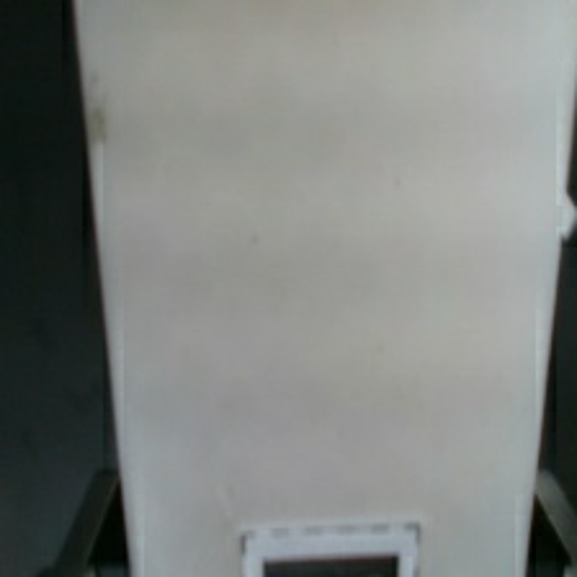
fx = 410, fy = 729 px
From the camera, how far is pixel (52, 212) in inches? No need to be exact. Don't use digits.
eight inches
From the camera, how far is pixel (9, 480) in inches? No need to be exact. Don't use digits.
nine inches
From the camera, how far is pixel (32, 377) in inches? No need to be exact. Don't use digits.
nine inches
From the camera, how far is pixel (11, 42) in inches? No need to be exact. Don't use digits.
eight inches
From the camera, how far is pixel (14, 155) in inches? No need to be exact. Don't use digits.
eight inches
